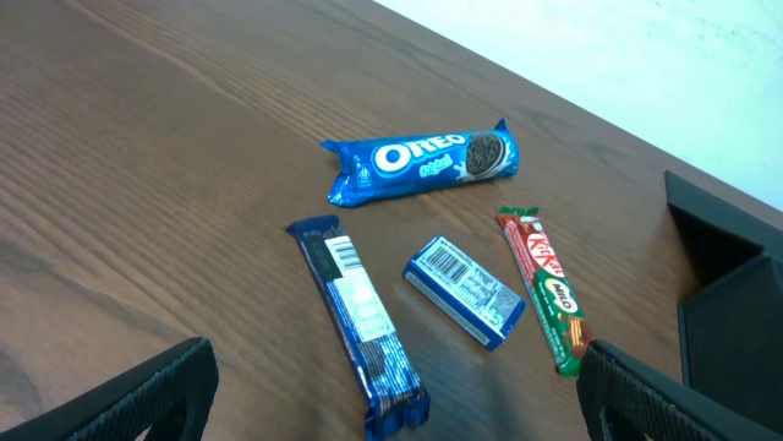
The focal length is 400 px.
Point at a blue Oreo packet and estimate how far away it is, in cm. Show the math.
Pixel: (404, 165)
Opposite edges: (419, 135), (425, 191)
Size in the image = √((425 − 419)² + (191 − 135)²) = 56 px
Physical size ≈ 4.5 cm
Depth = focal length × physical size / size in the image = 400 × 4.5 / 56 = 32.1 cm
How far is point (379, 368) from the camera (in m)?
0.210
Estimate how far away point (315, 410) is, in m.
0.204
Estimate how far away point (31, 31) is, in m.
0.330
